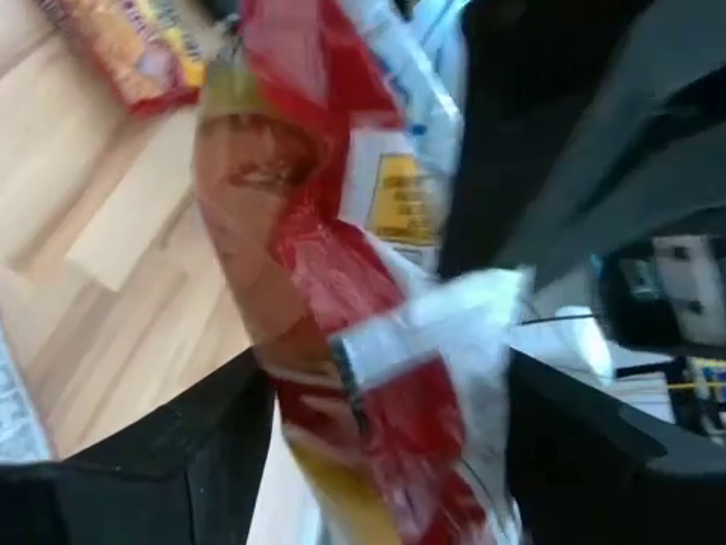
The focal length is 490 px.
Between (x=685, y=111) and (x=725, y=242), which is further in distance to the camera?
(x=725, y=242)

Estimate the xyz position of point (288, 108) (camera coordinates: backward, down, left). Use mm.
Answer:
(-82, -27, 13)

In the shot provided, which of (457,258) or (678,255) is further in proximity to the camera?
(678,255)

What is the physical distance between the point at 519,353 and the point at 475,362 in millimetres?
17

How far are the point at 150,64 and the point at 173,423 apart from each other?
0.370m

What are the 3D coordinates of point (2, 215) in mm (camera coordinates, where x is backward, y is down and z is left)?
(-283, -34, 218)

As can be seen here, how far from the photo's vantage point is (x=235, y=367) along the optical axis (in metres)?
0.089

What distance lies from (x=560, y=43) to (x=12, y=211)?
317mm

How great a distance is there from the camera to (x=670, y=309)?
164mm

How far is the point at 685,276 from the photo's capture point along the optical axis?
0.158 metres

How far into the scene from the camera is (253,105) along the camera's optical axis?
8.3cm

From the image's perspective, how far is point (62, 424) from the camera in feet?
0.922

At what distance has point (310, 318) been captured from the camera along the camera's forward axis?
0.259ft

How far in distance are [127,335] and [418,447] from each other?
0.300m

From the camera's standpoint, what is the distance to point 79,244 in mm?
318

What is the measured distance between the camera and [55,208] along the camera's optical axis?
31.1 centimetres

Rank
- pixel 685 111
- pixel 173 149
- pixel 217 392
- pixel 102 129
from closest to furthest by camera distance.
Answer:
pixel 217 392 → pixel 685 111 → pixel 102 129 → pixel 173 149

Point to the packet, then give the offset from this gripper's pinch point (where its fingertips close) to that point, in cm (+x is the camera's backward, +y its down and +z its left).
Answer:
(310, 258), offset (2.9, -2.2, 1.3)
